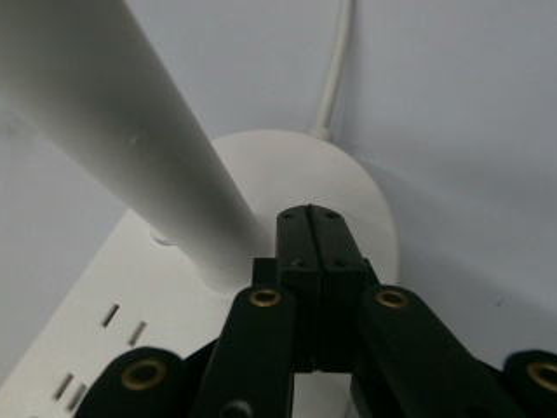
Prompt: Checking: how far is the surface at (101, 105) from my camera right now in centimetres? Round it.
Response: 5 centimeters

Prompt: Give me the range from the camera to the surface at (474, 229). (in centimetres) Round it.
Response: 14 centimeters

Prompt: Taking depth into account, what's the distance between the surface at (291, 277) and the surface at (333, 391) in centimetres? Round it.
Response: 3 centimeters

